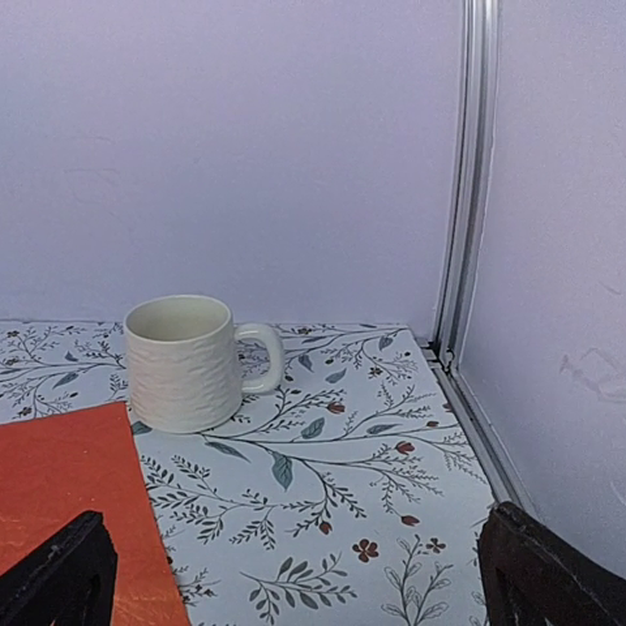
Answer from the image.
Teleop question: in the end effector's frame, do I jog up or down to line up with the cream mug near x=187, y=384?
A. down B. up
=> A
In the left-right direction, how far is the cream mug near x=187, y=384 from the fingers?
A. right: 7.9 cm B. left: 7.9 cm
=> B
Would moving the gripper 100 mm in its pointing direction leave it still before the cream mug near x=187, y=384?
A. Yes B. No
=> A
